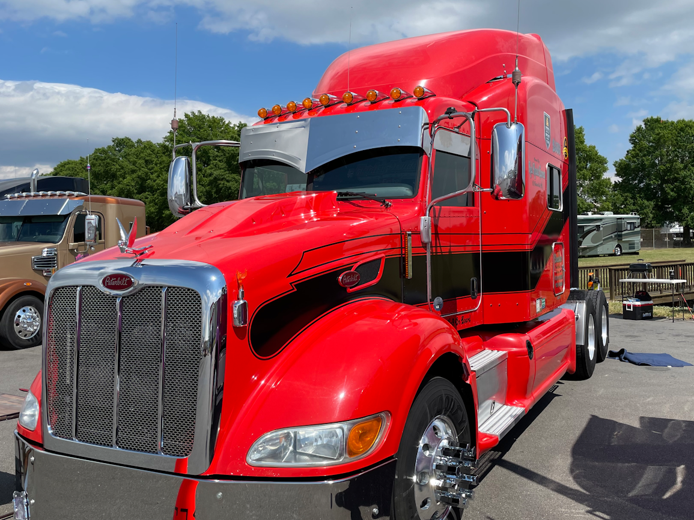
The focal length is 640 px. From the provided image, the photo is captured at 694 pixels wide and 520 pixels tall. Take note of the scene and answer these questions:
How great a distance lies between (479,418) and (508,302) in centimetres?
137

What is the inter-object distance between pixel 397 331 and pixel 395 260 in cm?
83

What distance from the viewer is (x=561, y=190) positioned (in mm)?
7069

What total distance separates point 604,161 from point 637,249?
18.4 meters

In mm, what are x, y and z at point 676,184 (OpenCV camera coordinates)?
(27051, -6188, 52380)

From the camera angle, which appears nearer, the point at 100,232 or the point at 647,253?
the point at 100,232

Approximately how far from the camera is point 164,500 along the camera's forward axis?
108 inches

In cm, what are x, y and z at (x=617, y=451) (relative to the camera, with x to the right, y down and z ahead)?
(230, 163, 545)

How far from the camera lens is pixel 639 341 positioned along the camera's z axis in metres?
11.5

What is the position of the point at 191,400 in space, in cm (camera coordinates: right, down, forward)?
(-68, 61, 282)

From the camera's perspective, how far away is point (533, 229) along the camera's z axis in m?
5.97

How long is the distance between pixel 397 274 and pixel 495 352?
63.5 inches

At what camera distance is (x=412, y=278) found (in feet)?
13.9

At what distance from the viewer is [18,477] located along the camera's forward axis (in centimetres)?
323

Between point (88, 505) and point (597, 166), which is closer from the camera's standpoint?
point (88, 505)

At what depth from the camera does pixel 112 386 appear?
9.90 ft

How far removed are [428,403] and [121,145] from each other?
73948 millimetres

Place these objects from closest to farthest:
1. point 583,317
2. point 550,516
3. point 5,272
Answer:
point 550,516, point 583,317, point 5,272

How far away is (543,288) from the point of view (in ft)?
21.0

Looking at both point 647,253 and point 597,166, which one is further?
point 597,166

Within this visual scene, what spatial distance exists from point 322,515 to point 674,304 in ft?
57.8

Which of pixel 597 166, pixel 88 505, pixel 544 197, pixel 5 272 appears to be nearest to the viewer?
pixel 88 505

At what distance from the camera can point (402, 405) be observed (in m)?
3.06
